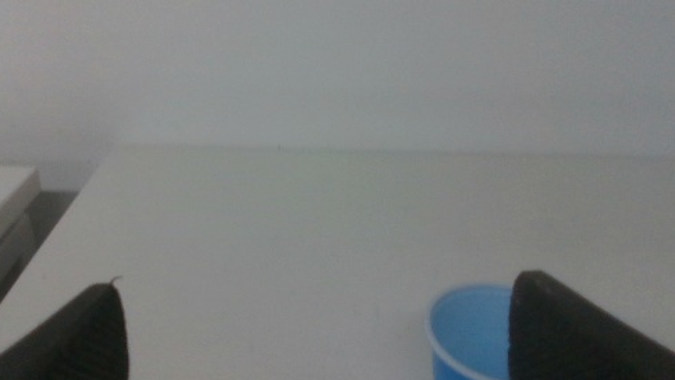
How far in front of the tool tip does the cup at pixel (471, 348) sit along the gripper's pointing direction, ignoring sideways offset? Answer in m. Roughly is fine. 0.16 metres ahead.
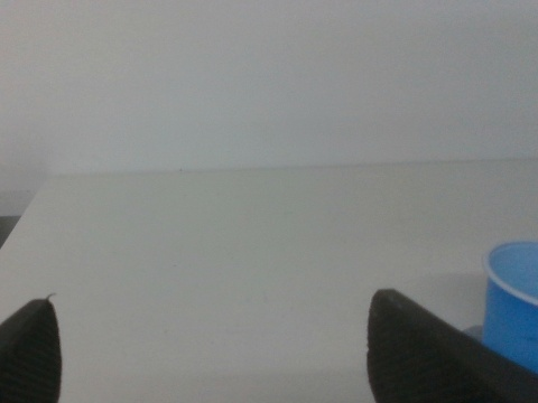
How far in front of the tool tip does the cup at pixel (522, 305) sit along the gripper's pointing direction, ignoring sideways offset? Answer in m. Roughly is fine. 0.13 metres ahead.
